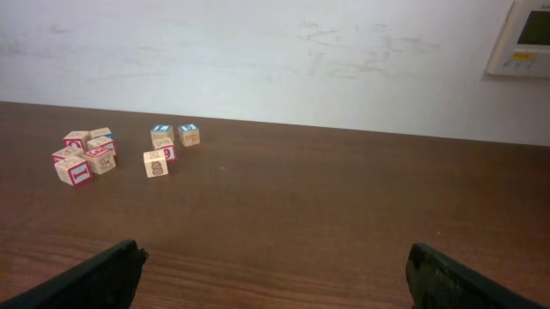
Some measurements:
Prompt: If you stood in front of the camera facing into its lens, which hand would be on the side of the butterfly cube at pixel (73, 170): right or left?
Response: right

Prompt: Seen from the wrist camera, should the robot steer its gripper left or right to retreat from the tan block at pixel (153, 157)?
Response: right

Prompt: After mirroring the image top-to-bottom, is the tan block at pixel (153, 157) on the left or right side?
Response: left

